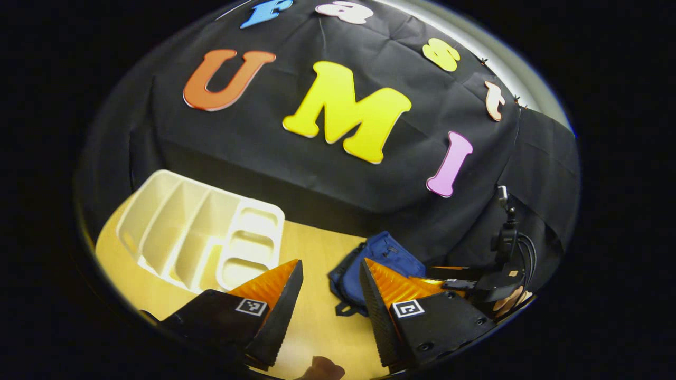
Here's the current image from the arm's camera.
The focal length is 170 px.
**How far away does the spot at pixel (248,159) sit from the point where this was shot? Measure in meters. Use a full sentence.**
Along the camera's viewing axis, the spot at pixel (248,159) is 0.409 meters out.

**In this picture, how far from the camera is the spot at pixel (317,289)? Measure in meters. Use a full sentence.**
Seen from the camera, the spot at pixel (317,289) lies at a depth of 0.356 meters.

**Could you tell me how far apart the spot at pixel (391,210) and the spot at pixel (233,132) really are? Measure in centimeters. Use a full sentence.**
The segment joining the spot at pixel (391,210) and the spot at pixel (233,132) has a length of 58.2 centimeters.

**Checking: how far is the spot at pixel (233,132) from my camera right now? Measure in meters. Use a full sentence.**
The camera is separated from the spot at pixel (233,132) by 0.364 meters.

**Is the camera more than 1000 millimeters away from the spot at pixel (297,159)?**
No

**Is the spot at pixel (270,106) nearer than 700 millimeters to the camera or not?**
Yes

